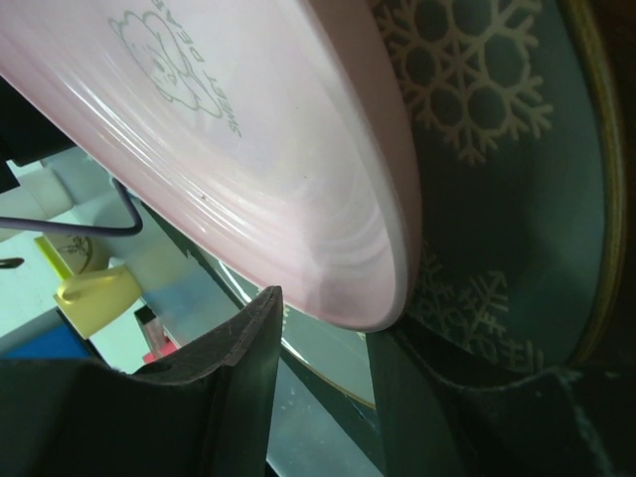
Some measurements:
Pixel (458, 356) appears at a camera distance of eight centimetres.
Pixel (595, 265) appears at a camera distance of seven centimetres.
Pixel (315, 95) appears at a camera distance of ten centimetres.
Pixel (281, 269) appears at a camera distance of seventeen centimetres.
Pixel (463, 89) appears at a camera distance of eight centimetres.
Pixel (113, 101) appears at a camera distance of eighteen centimetres.
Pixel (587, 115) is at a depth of six centimetres.
